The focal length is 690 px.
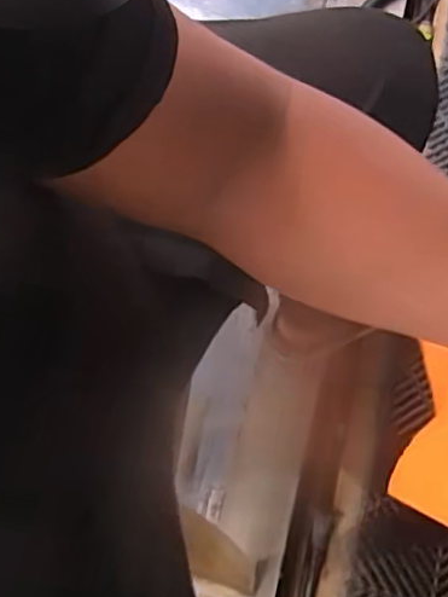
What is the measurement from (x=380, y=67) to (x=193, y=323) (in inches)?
11.00

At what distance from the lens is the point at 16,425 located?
1.483 feet

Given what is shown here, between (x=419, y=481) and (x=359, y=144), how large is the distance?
0.823 ft

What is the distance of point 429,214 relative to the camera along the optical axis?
0.35 m

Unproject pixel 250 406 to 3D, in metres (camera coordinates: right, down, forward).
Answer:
(0.041, 0.154, 1.039)

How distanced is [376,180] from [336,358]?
70.9 centimetres

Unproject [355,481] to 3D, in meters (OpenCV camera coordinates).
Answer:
(0.188, 0.254, 1.004)

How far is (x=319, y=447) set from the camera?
1.02 metres

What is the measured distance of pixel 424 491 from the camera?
18.77 inches

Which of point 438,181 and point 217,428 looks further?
point 217,428

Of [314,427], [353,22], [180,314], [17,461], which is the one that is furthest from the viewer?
[314,427]

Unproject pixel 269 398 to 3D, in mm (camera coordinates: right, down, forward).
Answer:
(70, 143, 1039)

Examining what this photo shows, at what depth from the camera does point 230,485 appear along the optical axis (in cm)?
101.1

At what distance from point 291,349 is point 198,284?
0.55 metres

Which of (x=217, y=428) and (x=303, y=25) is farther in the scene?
(x=217, y=428)

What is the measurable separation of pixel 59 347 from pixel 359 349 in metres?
0.64

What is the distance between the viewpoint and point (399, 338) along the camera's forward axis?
100.7cm

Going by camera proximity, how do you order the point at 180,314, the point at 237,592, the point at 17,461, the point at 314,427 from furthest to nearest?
the point at 314,427
the point at 237,592
the point at 180,314
the point at 17,461

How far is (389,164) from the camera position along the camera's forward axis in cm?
34.6

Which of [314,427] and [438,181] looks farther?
[314,427]

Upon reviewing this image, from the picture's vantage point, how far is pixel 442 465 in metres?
0.47

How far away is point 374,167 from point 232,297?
21.9 centimetres

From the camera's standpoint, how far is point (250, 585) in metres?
0.94
